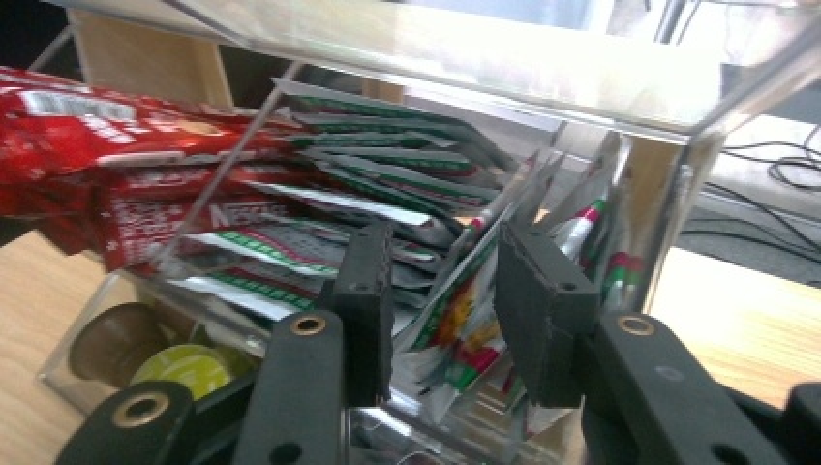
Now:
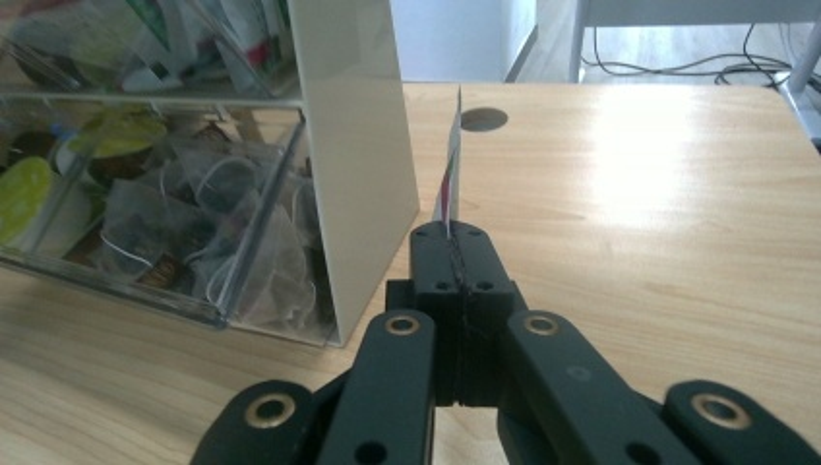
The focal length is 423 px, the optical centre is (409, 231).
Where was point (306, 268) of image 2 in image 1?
out of view
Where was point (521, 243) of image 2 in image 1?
out of view
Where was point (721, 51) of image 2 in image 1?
[780, 138]
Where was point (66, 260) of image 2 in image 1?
out of view
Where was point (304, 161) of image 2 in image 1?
out of view
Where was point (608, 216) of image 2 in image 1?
out of view
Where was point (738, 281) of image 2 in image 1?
out of view
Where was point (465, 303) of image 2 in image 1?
on the gripper
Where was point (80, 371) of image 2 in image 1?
out of view
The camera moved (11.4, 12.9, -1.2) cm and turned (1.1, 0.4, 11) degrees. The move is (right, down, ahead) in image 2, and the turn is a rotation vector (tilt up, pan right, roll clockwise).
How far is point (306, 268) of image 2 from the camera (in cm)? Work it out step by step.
Same point in image 1: out of view, so can't triangulate
Depth ≈ 20.7 cm
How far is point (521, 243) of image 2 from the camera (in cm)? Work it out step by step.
Same point in image 1: out of view, so can't triangulate
Depth ≈ 27.3 cm
